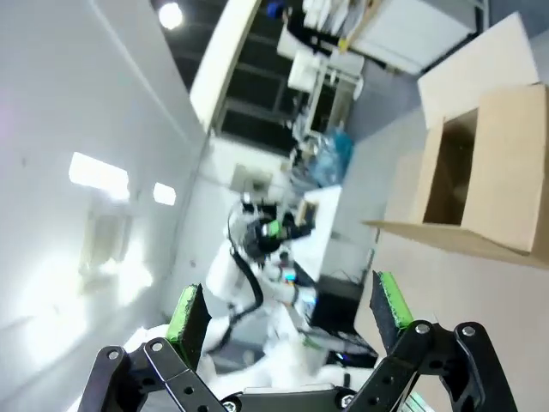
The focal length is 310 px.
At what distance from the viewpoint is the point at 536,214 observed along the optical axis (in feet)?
0.968

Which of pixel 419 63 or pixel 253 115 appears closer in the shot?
pixel 419 63

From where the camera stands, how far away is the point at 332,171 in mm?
4248

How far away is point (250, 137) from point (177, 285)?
116.88 inches

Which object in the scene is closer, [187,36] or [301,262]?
[301,262]

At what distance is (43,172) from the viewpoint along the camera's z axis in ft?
5.209

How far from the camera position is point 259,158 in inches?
219.72

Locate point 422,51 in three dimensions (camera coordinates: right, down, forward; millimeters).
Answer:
(1293, -1421, 2297)

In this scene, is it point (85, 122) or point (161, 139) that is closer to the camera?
point (85, 122)

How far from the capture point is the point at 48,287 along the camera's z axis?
1816 millimetres

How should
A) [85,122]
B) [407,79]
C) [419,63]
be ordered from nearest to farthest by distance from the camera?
1. [85,122]
2. [419,63]
3. [407,79]

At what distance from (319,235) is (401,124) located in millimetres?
1770

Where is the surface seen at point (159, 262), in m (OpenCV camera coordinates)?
(-1.741, 0.727, 4.451)

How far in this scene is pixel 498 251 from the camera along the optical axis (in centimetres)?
35.1

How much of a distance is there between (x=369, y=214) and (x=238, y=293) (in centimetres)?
268.4

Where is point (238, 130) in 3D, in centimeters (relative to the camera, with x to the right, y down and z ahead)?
(-67.3, -150.7, 550.5)

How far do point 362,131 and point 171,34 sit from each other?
11.446ft

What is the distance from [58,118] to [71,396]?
8.246 feet

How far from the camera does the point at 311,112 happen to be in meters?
4.794

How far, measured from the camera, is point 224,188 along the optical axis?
5.467 metres

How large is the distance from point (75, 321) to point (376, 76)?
4.816 metres

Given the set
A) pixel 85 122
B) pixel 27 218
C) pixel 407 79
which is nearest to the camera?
pixel 27 218

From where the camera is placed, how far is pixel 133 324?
3739 millimetres
